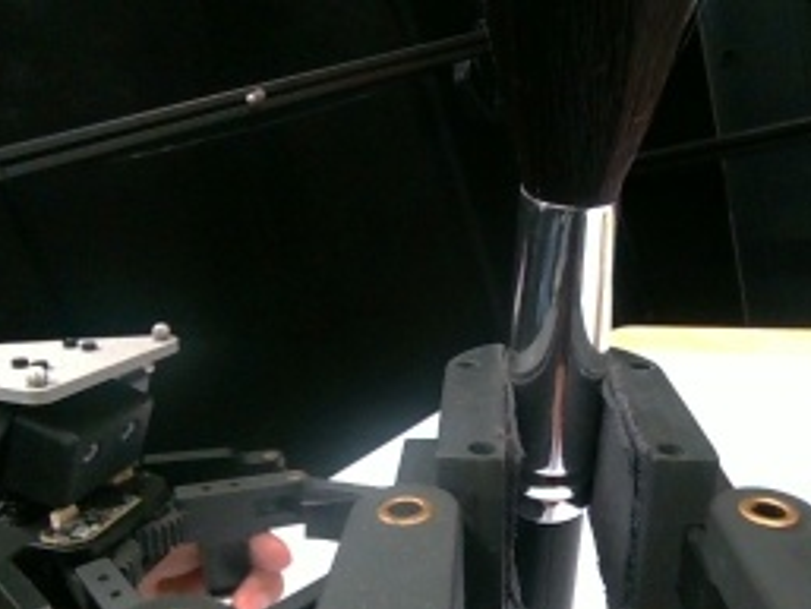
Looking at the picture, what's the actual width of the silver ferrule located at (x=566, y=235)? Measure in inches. 0.5in
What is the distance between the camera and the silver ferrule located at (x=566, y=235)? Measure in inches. 3.3in
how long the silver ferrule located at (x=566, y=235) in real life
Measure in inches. 1.7in
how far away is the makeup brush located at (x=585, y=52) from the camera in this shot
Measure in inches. 2.7in
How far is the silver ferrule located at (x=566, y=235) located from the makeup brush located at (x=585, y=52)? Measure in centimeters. 2.2cm
